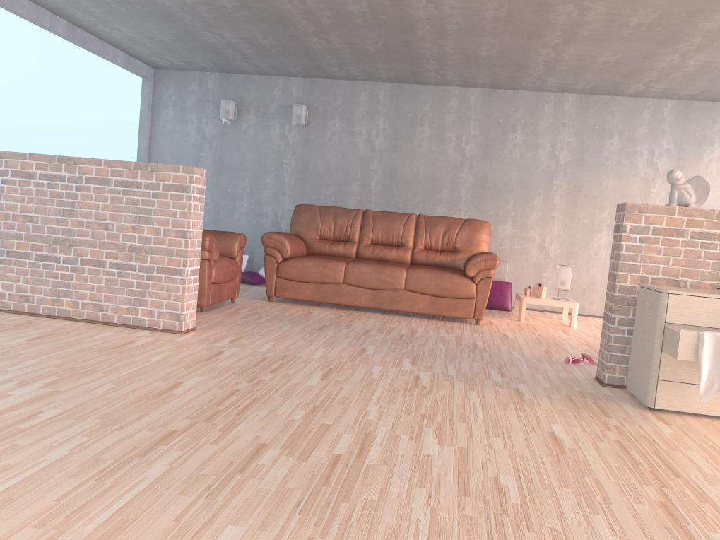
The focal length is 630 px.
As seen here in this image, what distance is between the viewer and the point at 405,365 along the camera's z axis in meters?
3.68

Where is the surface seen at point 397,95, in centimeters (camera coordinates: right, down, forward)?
(44, -203, 729)

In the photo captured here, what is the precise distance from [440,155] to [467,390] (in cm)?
451

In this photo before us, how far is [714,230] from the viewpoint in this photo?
11.4 feet

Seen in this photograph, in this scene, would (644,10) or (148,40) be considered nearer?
(644,10)

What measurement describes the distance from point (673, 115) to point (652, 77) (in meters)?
1.01

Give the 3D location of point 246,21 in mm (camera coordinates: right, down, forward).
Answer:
(-990, -2175, 5486)

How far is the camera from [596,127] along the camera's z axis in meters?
6.98

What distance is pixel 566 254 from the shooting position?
711cm

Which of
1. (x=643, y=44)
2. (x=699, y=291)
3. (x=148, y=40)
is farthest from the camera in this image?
(x=148, y=40)

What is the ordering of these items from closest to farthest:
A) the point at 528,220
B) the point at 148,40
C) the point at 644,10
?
the point at 644,10, the point at 148,40, the point at 528,220

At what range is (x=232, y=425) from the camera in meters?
2.35

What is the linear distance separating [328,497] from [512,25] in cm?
428

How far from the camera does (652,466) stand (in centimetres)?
233

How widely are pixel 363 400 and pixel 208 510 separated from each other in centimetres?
126

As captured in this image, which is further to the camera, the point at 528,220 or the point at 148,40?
the point at 528,220

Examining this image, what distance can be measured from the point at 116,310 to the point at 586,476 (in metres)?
3.03

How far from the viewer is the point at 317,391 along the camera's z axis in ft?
9.58

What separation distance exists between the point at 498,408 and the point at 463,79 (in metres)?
4.78

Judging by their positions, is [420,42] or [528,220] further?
[528,220]

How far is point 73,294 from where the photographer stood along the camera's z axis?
4062 millimetres

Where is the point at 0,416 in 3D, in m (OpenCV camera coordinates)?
(-1.27, 0.52, 2.22)

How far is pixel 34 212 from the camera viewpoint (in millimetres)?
4071
